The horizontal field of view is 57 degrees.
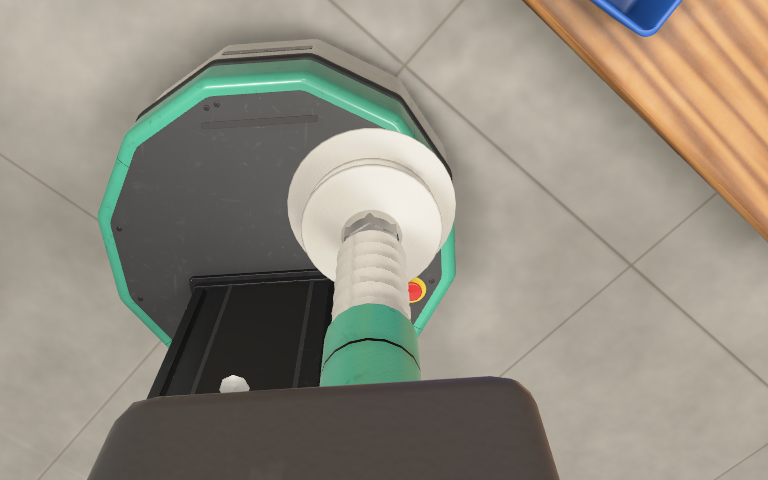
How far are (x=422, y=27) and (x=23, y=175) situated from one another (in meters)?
0.771

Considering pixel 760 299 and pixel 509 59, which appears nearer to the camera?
pixel 509 59

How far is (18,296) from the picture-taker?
1424 millimetres

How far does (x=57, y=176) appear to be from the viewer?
130.6cm

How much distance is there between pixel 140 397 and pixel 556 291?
2.999ft

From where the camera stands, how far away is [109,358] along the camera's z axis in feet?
4.910

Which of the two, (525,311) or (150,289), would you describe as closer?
(150,289)

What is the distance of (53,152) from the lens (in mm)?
1284

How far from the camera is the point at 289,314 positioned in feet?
3.346

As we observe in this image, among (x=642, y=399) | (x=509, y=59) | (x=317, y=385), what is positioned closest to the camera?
(x=317, y=385)

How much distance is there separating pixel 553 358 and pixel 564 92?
57.4 cm

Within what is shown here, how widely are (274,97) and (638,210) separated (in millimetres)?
741

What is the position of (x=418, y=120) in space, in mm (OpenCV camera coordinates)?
(55, -190, 1133)

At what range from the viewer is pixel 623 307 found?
1.446m

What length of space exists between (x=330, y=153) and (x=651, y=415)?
1.578 m

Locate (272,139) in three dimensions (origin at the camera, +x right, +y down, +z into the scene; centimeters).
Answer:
(-15.9, -14.3, 101.4)

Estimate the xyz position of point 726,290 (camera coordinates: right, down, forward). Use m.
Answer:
(0.687, 0.101, 1.429)

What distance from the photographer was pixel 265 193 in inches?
41.44

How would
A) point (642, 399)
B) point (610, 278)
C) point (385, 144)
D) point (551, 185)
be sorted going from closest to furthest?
point (385, 144) < point (551, 185) < point (610, 278) < point (642, 399)

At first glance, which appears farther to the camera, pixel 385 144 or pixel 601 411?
pixel 601 411

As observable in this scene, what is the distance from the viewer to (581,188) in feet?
4.343

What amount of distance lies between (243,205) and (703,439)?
47.02 inches

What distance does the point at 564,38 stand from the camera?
1.552 feet
